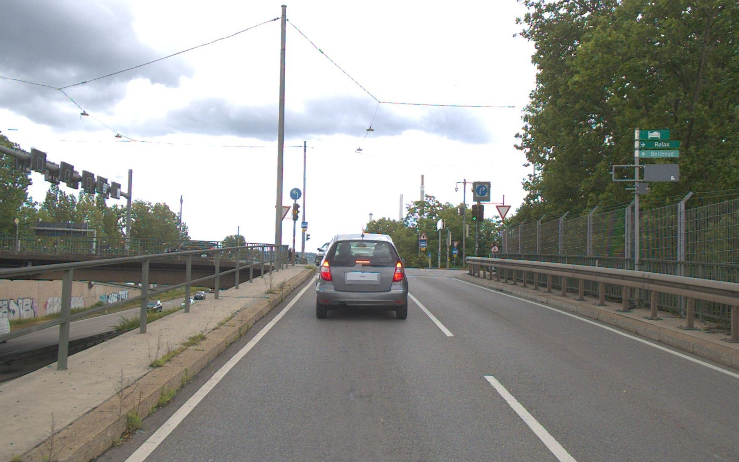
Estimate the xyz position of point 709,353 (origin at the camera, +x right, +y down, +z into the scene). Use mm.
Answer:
(4611, 1577, 9134)

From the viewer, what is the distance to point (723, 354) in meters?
8.84

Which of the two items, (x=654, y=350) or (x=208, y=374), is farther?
(x=654, y=350)

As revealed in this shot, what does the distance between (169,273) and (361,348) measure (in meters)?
30.5

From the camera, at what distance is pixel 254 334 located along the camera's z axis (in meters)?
10.5

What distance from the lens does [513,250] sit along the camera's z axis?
27.5m

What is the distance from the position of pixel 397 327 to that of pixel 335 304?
53.4 inches

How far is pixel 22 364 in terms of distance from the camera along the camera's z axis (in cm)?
4283

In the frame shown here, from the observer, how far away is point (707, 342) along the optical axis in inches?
369

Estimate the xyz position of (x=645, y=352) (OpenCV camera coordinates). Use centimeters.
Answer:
(381, 160, 933)

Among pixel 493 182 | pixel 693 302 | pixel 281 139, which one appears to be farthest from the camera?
pixel 493 182

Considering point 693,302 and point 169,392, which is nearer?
point 169,392

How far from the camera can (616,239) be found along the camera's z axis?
19407 mm

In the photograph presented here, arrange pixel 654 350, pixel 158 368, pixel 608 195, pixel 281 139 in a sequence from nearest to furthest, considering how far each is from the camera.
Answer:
1. pixel 158 368
2. pixel 654 350
3. pixel 608 195
4. pixel 281 139

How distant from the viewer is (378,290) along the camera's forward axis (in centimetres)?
1232

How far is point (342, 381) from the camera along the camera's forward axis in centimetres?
719

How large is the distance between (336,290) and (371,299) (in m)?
0.65

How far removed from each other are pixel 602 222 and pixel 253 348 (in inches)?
518

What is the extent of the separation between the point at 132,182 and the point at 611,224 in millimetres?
50252

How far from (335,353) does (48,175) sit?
41629 mm

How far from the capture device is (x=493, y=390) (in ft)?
22.4

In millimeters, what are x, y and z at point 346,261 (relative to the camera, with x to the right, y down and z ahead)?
(-420, 519, 12446)
